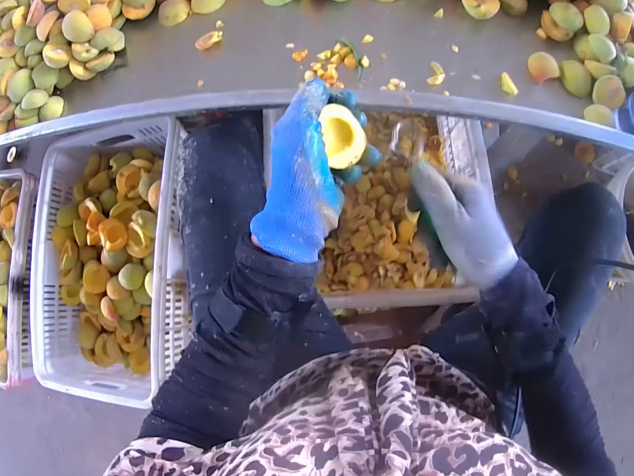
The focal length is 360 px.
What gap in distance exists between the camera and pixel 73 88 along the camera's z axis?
1.663 feet

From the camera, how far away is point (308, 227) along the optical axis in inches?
10.53

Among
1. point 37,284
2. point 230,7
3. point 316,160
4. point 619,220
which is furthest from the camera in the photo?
point 37,284

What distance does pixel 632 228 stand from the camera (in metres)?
0.59

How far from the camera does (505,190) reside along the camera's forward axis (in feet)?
2.56

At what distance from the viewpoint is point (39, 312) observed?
1.873 feet

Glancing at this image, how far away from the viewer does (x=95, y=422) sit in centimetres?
82.0

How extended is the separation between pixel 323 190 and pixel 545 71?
1.278ft

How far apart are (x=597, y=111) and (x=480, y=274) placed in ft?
1.19

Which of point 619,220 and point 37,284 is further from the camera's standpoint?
point 37,284

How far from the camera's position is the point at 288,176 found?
10.21 inches

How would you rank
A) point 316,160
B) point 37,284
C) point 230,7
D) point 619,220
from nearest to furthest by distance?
point 316,160 < point 619,220 < point 230,7 < point 37,284

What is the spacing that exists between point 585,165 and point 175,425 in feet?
3.40

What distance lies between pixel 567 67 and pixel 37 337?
3.452 feet

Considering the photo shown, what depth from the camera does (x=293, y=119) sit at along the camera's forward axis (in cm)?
26.1

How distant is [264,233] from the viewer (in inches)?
10.28

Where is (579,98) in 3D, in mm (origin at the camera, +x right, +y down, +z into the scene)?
(388, -211, 403)

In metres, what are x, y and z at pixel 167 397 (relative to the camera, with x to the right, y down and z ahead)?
(-0.124, 0.131, 0.261)

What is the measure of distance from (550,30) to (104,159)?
853mm

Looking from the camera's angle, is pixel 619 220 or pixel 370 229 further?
pixel 370 229

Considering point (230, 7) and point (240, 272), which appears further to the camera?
point (230, 7)

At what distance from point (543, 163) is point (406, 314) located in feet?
1.75

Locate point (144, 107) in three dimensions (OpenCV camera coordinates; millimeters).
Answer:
(-222, -173, 413)
